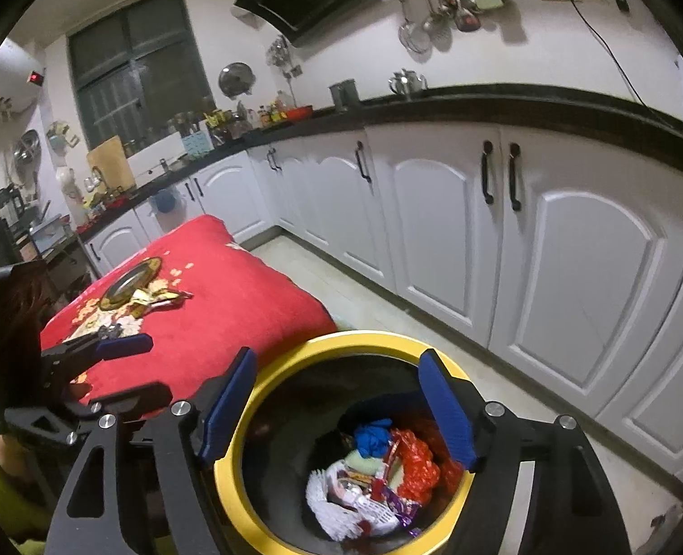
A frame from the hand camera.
### How far is the surface at <424, 236> away from the surface at <564, 314>?
Just about 0.41 m.

### How far is the surface at <337, 161> away from the surface at <300, 187>?
Just about 0.41 m.

### How far is the surface at <124, 276> away from the surface at <245, 195>?
Just about 1.28 m.

### Which one is closer to the lens, the surface at <355, 298> or the surface at <424, 236>, in this image?
The surface at <424, 236> is closest.

